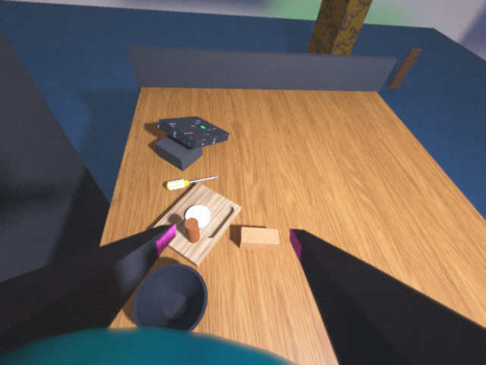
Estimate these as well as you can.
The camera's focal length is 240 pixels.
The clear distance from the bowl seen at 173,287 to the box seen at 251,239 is 95mm.
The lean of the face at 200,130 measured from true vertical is 64°.
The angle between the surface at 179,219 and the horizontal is 0°.
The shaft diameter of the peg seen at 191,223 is 23mm.
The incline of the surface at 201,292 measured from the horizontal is 57°.
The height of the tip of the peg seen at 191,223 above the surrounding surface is 55mm.
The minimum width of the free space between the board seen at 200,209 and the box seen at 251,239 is 28mm.
